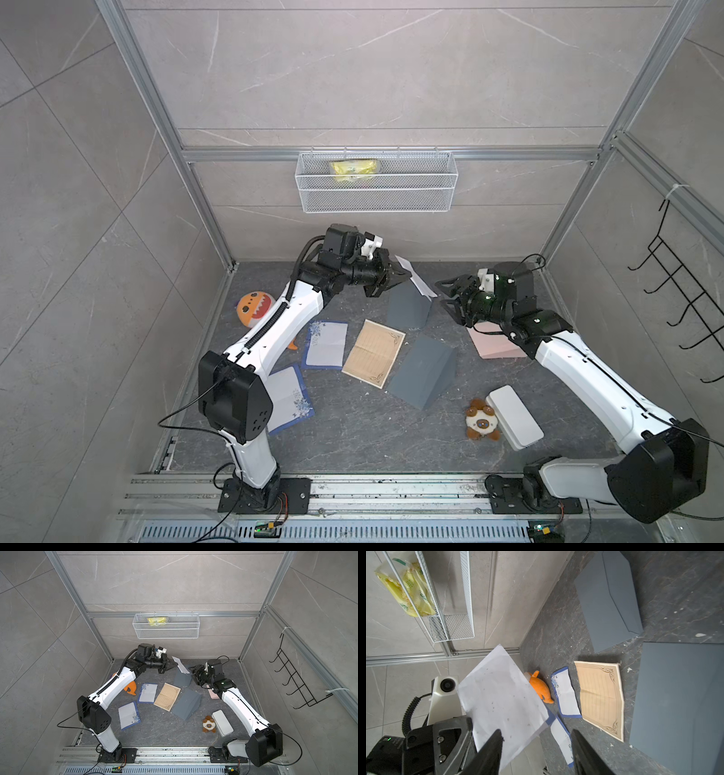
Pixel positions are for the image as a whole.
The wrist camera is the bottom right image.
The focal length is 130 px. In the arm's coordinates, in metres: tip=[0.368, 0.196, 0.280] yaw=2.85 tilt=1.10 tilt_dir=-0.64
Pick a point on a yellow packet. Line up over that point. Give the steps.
Yellow packet: pixel (408, 587)
Going straight down, the gripper lands at: (672, 682)
Error right in the image ≈ -0.307 m
Error up in the image ≈ 0.172 m
Image right, in the arm's axes = (cos(yaw), sin(yaw)) = (cos(2.85), sin(2.85)) = (-0.958, 0.287)
Image up, in the arm's axes = (-sin(yaw), cos(yaw)) = (-0.287, -0.958)
Move = error right · image right + error up · image up = -0.307 · (-0.958, 0.287) + 0.172 · (-0.287, -0.958) = (0.245, -0.253) m
Target = tip + move = (0.368, 0.196) + (0.245, -0.253) = (0.613, -0.057) m
Length of the move = √(0.245² + (-0.253)²) = 0.352 m
Lined up before the move (within 0.02 m)? 0.352 ≥ 0.02, so no
